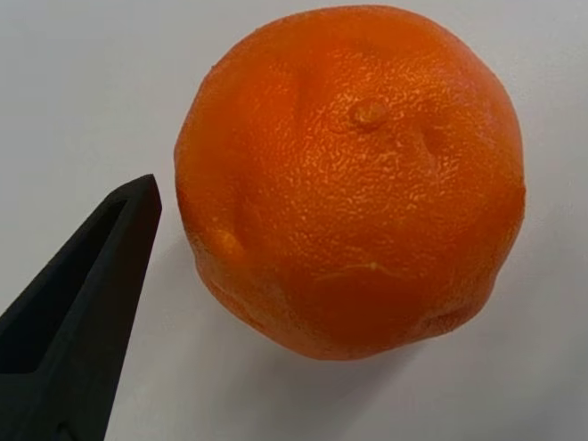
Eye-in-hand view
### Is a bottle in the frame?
no

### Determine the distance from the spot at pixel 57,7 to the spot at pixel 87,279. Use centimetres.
Approximately 13.1 centimeters.

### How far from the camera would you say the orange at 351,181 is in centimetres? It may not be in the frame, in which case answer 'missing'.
The orange at 351,181 sits about 9.4 centimeters away.

